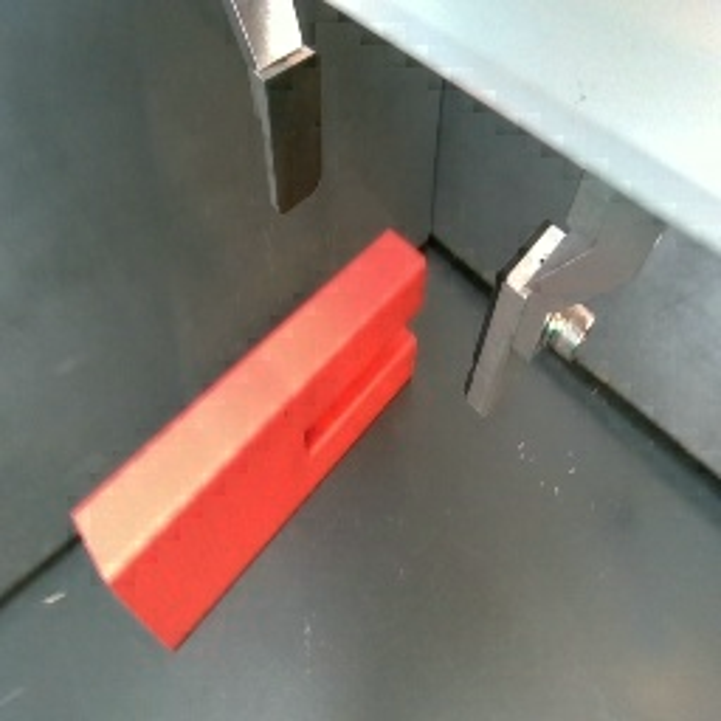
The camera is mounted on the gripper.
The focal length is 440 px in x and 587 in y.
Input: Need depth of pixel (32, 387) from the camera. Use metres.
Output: The depth is 0.183 m.
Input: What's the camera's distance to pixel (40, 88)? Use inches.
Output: Depth: 7.1 in.
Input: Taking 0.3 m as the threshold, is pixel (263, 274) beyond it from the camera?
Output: no
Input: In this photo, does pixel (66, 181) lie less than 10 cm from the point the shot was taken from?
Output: no
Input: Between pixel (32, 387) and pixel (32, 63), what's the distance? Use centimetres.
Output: approx 10.0 cm
